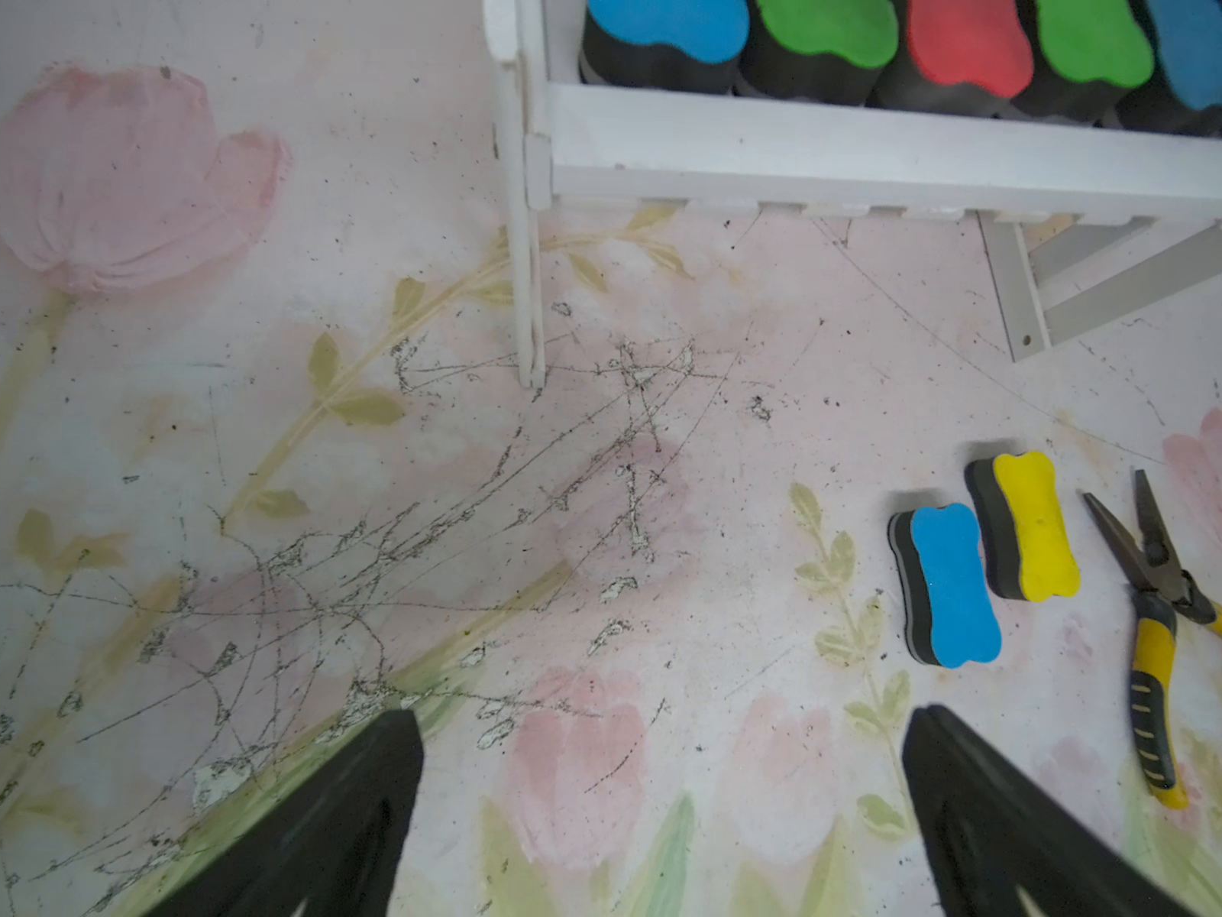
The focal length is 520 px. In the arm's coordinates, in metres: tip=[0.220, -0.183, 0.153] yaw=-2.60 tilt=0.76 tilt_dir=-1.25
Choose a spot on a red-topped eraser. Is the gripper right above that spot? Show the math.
Red-topped eraser: pixel (965, 43)
Spot straight below the gripper: (598, 657)
Gap right in the image: about 0.074 m
Gap up in the image: about 0.150 m
Image right, in the arm's axes = (cos(yaw), sin(yaw)) = (cos(-2.60), sin(-2.60)) = (-0.857, -0.516)
Image up, in the arm's axes = (-sin(yaw), cos(yaw)) = (0.516, -0.857)
Move = gap right * image right + gap up * image up = 0.074 * (-0.857, -0.516) + 0.150 * (0.516, -0.857) = (0.014, -0.167) m
Target = tip + move = (0.220, -0.183) + (0.014, -0.167) = (0.234, -0.350) m
Distance to move = sqrt(0.014^2 + (-0.167)^2) = 0.168 m
Lined up (within 0.02 m)? 0.168 >= 0.02, so no
